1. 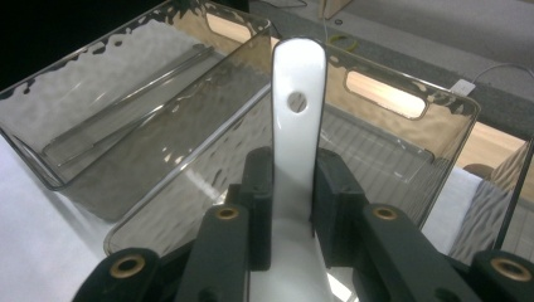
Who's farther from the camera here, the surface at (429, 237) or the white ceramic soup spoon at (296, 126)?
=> Given the surface at (429, 237) and the white ceramic soup spoon at (296, 126), the farther one from the lens is the surface at (429, 237).
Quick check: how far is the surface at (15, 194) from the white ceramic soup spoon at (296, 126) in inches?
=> The segment joining the surface at (15, 194) and the white ceramic soup spoon at (296, 126) has a length of 13.3 in.
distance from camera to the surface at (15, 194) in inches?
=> By my estimate, the surface at (15, 194) is 11.2 in from the camera.
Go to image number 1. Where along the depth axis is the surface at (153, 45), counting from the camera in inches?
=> The distance from the camera to the surface at (153, 45) is 14.4 in.
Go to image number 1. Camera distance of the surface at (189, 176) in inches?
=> The depth of the surface at (189, 176) is 8.3 in.
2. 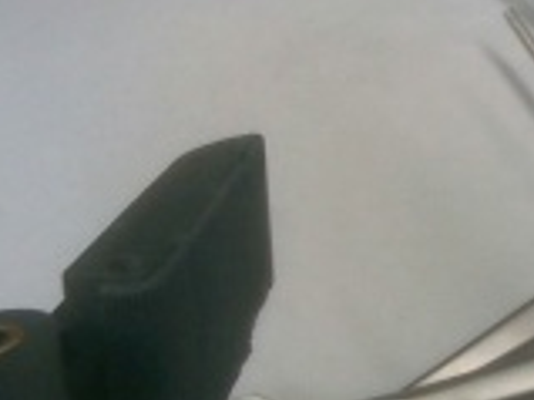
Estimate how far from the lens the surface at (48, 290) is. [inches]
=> From the viewpoint of this photo, the surface at (48, 290) is 8.9 in away.
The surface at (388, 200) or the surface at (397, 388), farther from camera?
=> In this photo, of the surface at (388, 200) and the surface at (397, 388), the more distant one is the surface at (388, 200).
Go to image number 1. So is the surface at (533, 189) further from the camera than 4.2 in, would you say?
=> yes
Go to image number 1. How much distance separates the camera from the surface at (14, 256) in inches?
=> The depth of the surface at (14, 256) is 9.7 in.
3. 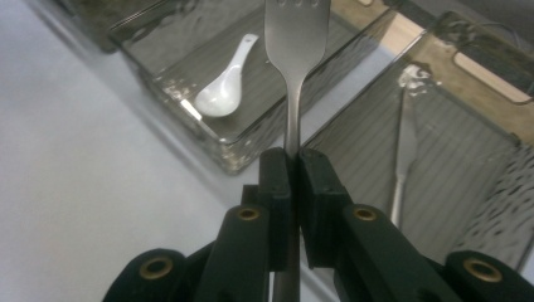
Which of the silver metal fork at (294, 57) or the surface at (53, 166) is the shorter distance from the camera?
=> Of the silver metal fork at (294, 57) and the surface at (53, 166), the one in front from the camera's view is the silver metal fork at (294, 57).
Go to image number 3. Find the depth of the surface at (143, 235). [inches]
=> The distance from the camera to the surface at (143, 235) is 9.3 in.
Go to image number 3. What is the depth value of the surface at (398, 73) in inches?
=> The surface at (398, 73) has a depth from the camera of 12.8 in.
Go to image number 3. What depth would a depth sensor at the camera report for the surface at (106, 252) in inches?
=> The camera is separated from the surface at (106, 252) by 9.1 in.
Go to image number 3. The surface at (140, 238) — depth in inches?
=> Seen from the camera, the surface at (140, 238) lies at a depth of 9.3 in.
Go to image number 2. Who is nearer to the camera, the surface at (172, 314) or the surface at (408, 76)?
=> For the surface at (172, 314) versus the surface at (408, 76), closer to the camera is the surface at (172, 314).
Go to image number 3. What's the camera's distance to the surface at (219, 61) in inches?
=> The surface at (219, 61) appears at a camera distance of 12.5 in.
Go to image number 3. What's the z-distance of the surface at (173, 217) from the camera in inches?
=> From the lens, the surface at (173, 217) is about 9.6 in away.
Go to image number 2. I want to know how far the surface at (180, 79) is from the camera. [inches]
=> The camera sees the surface at (180, 79) at a depth of 10.3 in.
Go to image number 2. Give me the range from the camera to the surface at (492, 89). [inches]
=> The depth of the surface at (492, 89) is 9.3 in.
